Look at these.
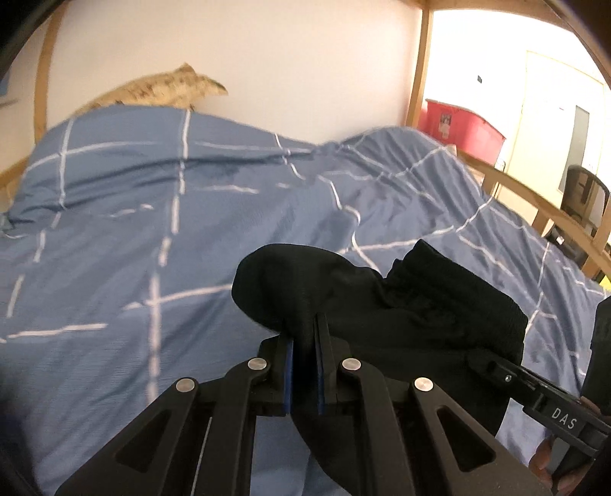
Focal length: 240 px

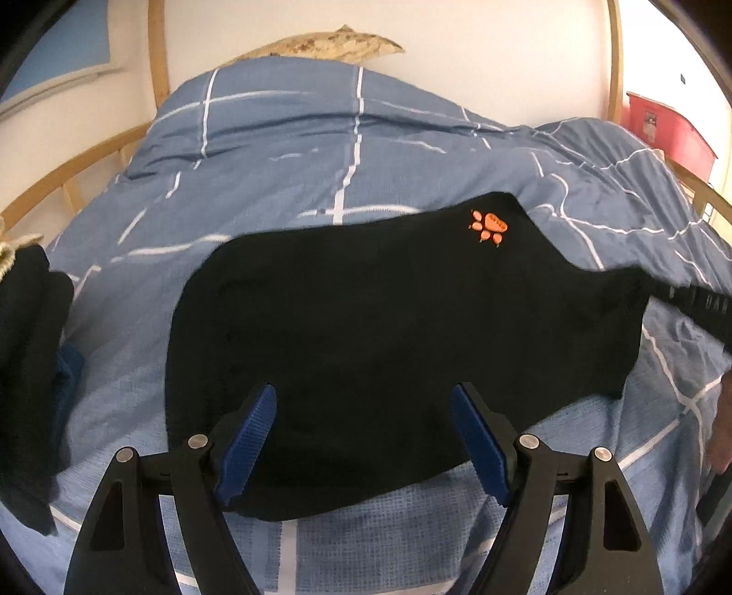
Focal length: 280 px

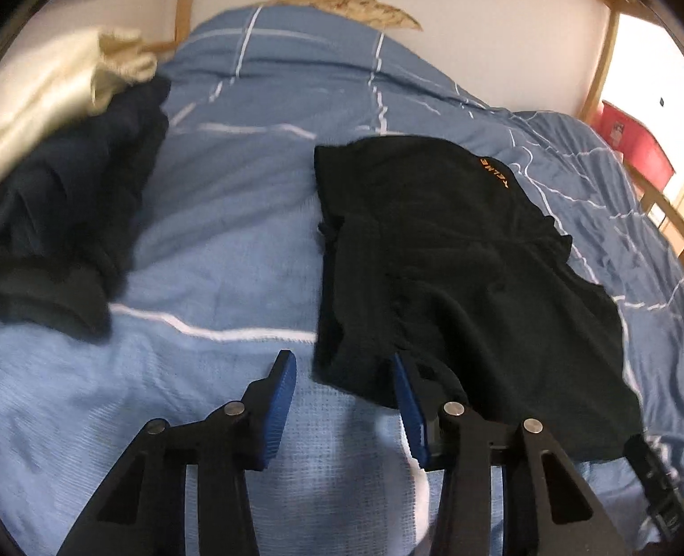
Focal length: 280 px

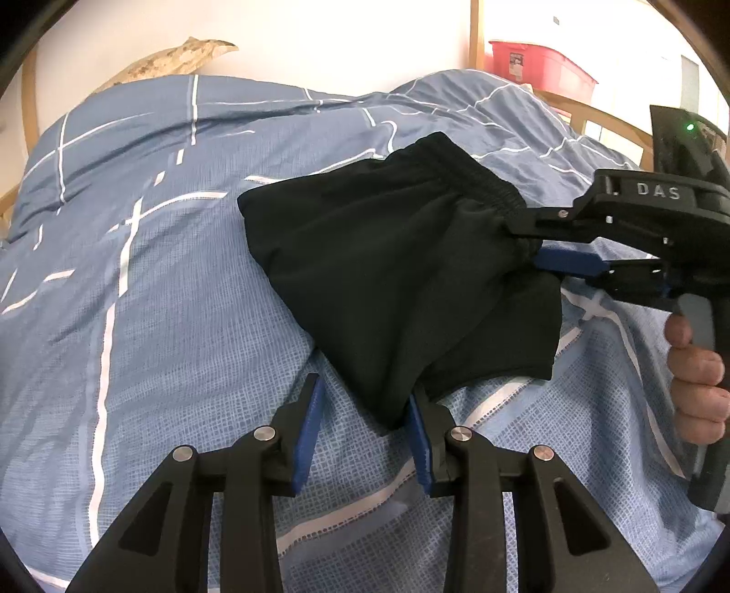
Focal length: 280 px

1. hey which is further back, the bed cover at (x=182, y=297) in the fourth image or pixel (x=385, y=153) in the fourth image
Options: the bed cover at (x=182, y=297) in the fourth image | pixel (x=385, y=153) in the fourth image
pixel (x=385, y=153) in the fourth image
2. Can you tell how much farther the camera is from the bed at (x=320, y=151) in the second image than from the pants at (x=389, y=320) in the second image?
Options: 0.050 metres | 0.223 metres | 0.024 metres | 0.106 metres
0.223 metres
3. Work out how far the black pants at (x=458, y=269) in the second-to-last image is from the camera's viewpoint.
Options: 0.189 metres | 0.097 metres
0.189 metres
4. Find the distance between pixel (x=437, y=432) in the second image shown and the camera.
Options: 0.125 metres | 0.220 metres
0.125 metres
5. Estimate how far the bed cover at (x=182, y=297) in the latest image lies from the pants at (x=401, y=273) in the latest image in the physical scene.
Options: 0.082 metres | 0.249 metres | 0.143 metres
0.143 metres
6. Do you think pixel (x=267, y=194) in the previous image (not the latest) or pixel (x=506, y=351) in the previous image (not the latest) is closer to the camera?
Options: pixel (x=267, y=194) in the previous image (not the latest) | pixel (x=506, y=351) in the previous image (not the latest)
pixel (x=506, y=351) in the previous image (not the latest)
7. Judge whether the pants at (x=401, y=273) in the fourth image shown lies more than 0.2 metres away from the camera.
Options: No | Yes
No
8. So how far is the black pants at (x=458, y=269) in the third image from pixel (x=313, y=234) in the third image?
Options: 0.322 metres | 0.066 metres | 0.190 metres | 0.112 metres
0.112 metres
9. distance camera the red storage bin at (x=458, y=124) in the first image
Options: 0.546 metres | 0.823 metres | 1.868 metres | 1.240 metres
0.823 metres
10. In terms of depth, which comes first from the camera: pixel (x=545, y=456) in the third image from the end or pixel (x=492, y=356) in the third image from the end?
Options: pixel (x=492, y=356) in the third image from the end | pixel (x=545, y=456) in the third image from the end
pixel (x=545, y=456) in the third image from the end
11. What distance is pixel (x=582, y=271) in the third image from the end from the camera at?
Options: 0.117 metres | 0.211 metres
0.211 metres
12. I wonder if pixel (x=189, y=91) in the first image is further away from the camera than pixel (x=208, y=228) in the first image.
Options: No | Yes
Yes
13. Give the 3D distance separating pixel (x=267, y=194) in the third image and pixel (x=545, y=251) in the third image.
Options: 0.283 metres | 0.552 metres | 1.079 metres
0.283 metres
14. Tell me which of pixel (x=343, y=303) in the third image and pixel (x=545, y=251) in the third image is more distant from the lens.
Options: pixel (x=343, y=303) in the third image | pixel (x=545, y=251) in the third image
pixel (x=545, y=251) in the third image
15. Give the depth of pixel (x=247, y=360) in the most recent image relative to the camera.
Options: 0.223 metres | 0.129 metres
0.129 metres
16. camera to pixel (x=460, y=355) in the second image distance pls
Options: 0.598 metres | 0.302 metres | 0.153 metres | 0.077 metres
0.153 metres
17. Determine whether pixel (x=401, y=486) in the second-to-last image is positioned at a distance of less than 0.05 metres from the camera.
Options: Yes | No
No
